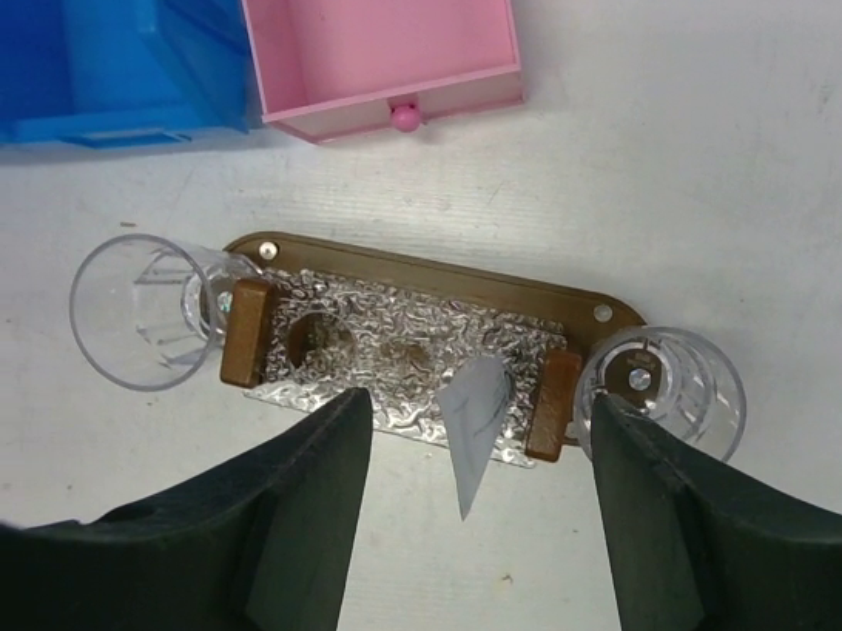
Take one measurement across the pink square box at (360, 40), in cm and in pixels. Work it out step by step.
Real span ~ 16.1 cm
Edge pixels: (254, 53), (512, 22)
Span in pixels = sqrt((512 - 254)**2 + (53 - 22)**2) = 260 px
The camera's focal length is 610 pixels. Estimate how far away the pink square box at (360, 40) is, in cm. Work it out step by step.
Depth = focal length * real span / span in pixels = 610 * 16.1 / 260 = 37.8 cm
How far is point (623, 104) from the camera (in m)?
0.39
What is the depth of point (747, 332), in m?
0.40
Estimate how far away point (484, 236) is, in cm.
41.1
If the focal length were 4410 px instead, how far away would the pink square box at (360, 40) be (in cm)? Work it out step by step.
Depth = focal length * real span / span in pixels = 4410 * 16.1 / 260 = 273.1 cm
